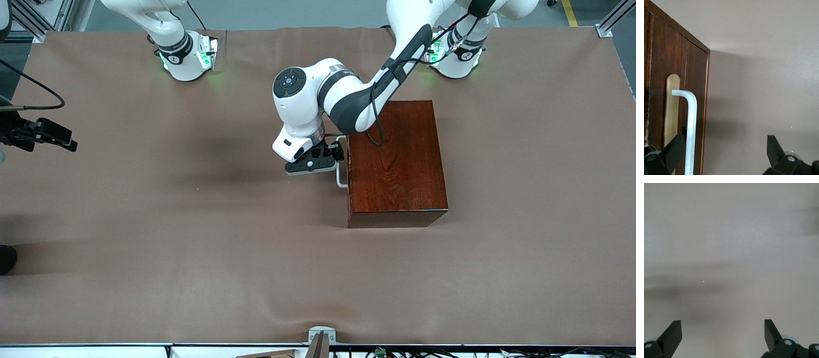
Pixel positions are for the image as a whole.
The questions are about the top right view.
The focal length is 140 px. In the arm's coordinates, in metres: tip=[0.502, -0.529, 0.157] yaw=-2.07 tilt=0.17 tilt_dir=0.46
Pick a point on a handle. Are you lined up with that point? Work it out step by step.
Handle: pixel (691, 124)
Going straight down, the gripper lands at: (740, 116)
Offset right in the picture ~ -0.047 m
Offset up in the picture ~ 0.018 m, after correcting for the viewing angle (in raw pixels, the point is below the landing spot)
Picture right, in the arm's axes = (cos(yaw), sin(yaw)) = (cos(-2.07), sin(-2.07)) = (-0.479, -0.878)
Picture up, in the arm's axes = (-sin(yaw), cos(yaw)) = (0.878, -0.479)
Move = offset right * picture right + offset up * picture up = -0.047 * (-0.479, -0.878) + 0.018 * (0.878, -0.479) = (0.038, 0.033) m
New position = tip + move = (0.502, -0.529) + (0.038, 0.033) = (0.540, -0.496) m
Length of the move = sqrt(0.038**2 + 0.033**2) = 0.050 m
Lined up (within 0.02 m)? 0.050 >= 0.02, so no
